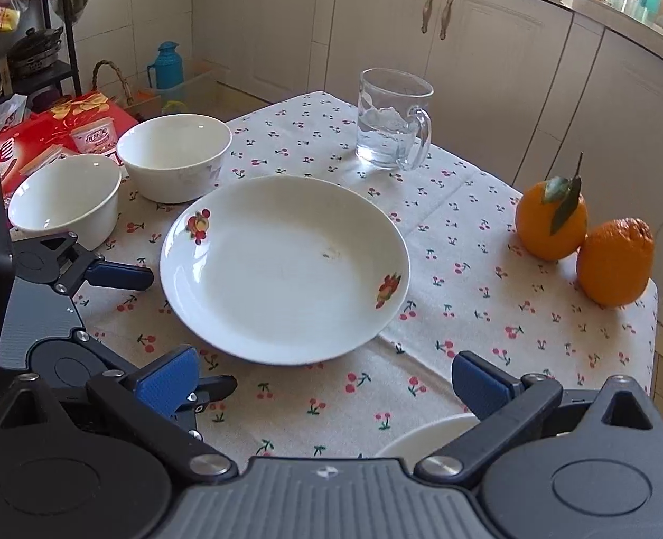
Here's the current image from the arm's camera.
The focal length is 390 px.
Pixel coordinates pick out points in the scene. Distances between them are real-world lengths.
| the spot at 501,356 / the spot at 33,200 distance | 41.9 centimeters |
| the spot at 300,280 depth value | 30.3 centimeters |
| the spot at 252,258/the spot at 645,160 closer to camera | the spot at 252,258 |
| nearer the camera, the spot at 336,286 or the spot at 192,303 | the spot at 192,303 |
